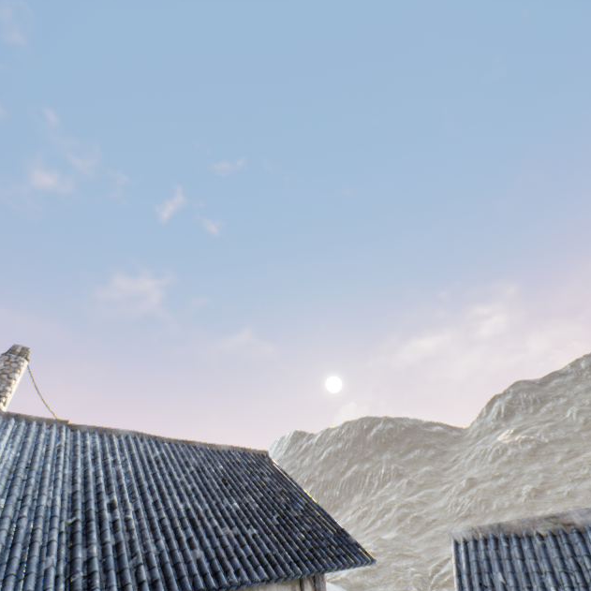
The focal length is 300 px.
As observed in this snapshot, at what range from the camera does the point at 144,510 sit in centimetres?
524

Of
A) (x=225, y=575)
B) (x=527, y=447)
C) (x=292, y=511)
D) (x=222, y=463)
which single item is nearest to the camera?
(x=225, y=575)

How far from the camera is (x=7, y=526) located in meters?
3.87

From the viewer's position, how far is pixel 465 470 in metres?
66.0

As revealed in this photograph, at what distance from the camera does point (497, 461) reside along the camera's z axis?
61.8m

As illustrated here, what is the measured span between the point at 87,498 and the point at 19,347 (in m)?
7.53

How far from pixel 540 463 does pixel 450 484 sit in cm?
1740

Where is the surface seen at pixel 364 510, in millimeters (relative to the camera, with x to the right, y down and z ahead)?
(14968, 46568, 64781)

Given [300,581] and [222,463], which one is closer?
[300,581]

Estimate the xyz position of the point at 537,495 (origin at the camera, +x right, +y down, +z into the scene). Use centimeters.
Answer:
(3543, 2943, 4387)

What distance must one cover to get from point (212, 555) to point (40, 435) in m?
4.26

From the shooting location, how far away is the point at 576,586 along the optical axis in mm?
4366

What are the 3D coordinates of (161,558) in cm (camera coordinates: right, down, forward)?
(-194, 382, 437)

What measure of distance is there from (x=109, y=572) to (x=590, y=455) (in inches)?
2931

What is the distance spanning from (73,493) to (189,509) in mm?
1965

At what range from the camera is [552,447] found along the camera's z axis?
58.8 metres

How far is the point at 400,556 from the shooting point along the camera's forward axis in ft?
133

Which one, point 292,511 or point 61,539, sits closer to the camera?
point 61,539

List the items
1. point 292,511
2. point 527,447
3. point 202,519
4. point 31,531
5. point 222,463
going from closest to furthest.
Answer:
point 31,531 → point 202,519 → point 292,511 → point 222,463 → point 527,447

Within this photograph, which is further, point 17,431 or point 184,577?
point 17,431

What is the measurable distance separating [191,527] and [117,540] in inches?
50.5

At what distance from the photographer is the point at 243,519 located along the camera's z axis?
19.9 feet

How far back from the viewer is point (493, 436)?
7788 cm
